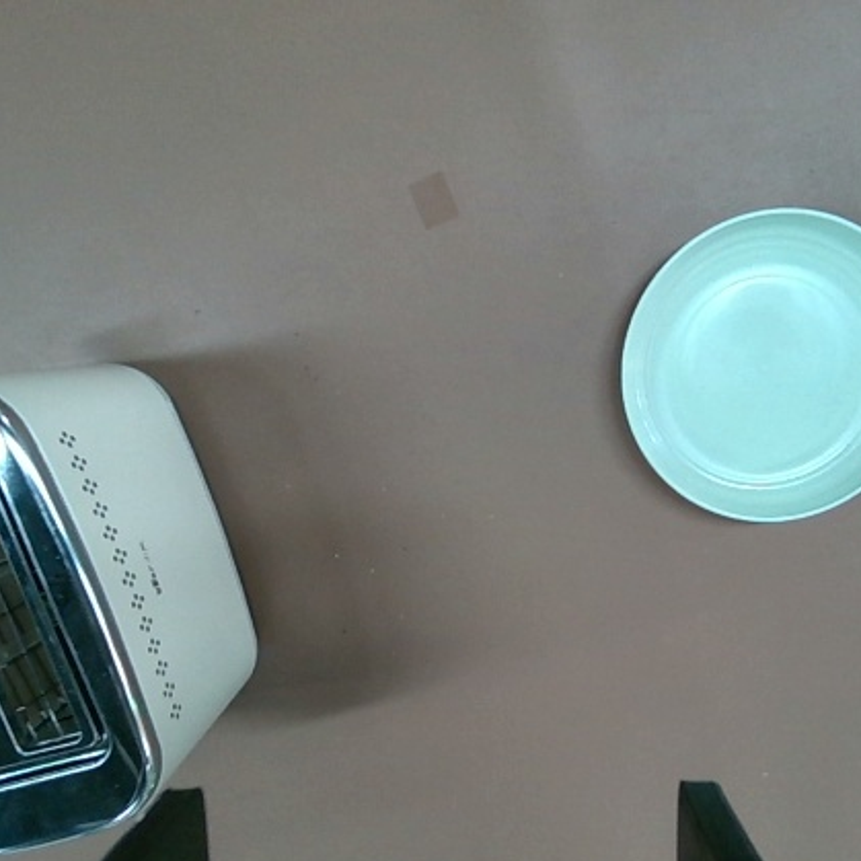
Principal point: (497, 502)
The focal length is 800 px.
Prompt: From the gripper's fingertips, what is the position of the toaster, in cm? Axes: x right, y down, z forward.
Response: (-20.8, -6.2, 21.8)

